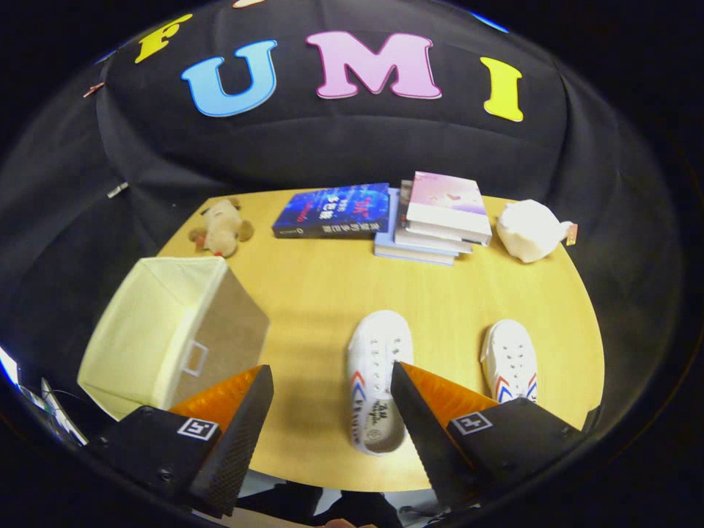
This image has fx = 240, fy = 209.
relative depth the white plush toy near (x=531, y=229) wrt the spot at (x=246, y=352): 7.9 cm
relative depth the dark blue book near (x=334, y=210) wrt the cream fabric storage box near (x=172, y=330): 17.9 cm
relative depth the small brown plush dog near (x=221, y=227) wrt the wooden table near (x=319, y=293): 9.8 cm
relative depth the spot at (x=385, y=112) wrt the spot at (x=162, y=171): -15.3 cm
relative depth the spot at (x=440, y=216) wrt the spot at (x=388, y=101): -11.5 cm
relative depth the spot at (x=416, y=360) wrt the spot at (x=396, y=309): -7.5 cm
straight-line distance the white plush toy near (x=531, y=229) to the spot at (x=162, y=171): 128.8 cm
